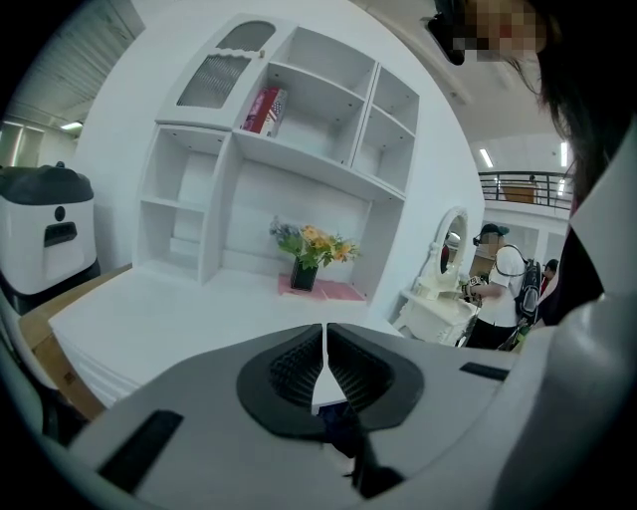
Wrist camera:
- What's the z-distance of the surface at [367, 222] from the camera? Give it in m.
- Roughly 0.806 metres
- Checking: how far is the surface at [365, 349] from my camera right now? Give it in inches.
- Roughly 2.7 inches
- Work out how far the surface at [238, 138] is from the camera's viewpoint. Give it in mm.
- Roughly 381 millimetres
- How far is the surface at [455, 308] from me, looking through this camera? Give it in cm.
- Roughly 93.8 centimetres
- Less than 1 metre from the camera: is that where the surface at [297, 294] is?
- Yes
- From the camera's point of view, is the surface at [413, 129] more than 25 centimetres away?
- Yes
